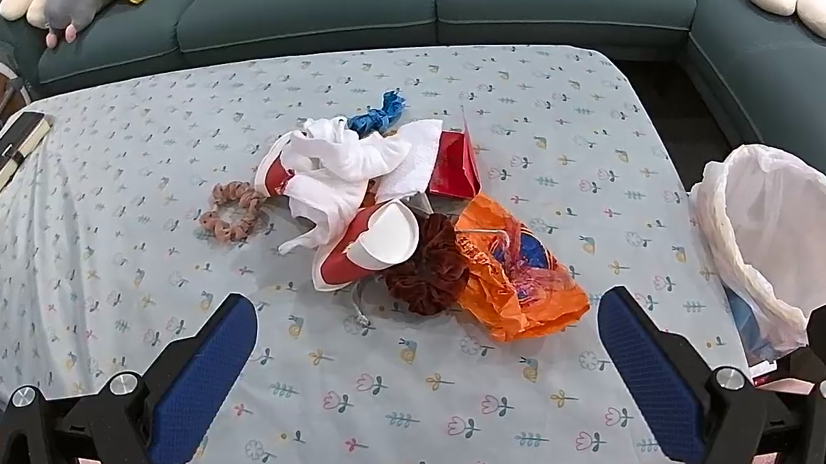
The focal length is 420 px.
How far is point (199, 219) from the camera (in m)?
0.393
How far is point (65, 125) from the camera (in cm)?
56.5
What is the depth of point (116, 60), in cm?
96.8
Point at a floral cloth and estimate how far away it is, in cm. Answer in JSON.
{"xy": [405, 420], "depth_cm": 27.4}
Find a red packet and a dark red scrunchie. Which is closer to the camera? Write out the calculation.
Red packet: pixel (454, 178), depth ≈ 39.3 cm
Dark red scrunchie: pixel (431, 279), depth ≈ 33.2 cm
Compare the depths: 33.2 < 39.3
Closer to the camera: dark red scrunchie
